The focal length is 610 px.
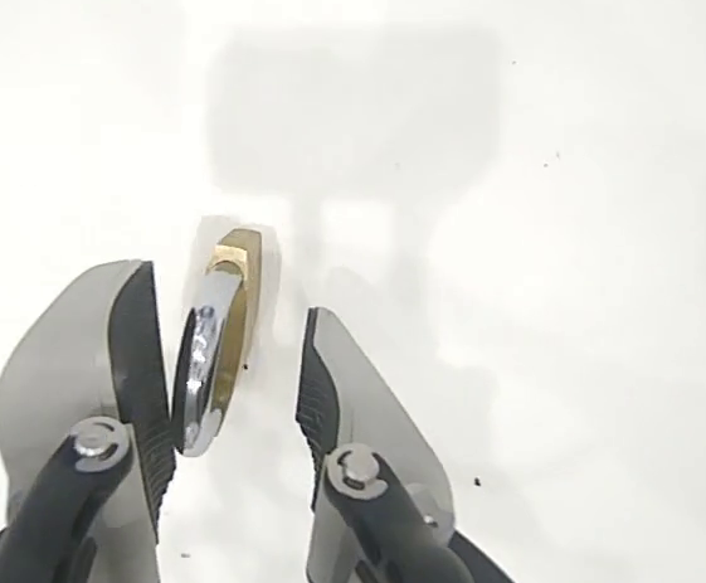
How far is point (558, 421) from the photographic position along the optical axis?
17.5 cm

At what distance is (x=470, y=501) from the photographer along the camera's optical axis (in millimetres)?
179

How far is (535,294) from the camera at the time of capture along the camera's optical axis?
166mm

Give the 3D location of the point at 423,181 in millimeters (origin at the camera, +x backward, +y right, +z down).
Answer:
(-157, 17, -27)

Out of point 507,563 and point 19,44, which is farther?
point 507,563

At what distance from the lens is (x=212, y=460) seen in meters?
0.170

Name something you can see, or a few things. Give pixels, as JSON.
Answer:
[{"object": "brass padlock", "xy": [215, 341]}]

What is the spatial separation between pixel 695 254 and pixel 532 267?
40 millimetres

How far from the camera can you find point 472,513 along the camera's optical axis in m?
0.179

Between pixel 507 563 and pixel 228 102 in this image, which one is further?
pixel 507 563

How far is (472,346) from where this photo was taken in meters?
0.168

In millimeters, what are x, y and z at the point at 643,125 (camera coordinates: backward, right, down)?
(-159, 69, -40)

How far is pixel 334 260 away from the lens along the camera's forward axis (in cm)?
16.0

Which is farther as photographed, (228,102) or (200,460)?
(200,460)

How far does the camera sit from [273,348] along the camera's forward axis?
0.163 meters

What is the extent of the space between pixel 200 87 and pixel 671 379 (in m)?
0.146

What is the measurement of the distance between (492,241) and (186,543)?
125 millimetres
